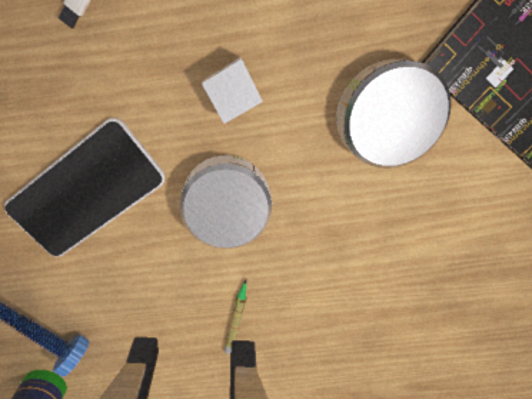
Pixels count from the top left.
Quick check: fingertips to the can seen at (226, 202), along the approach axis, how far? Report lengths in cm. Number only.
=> 22.5
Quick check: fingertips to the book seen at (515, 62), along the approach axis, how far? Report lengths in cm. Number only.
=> 25.3
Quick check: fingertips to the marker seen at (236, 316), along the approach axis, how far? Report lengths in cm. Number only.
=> 24.6
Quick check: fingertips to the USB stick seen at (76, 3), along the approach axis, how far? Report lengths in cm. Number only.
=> 25.5
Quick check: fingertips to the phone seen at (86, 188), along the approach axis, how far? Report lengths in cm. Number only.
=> 25.1
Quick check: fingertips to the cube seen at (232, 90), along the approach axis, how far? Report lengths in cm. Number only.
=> 22.7
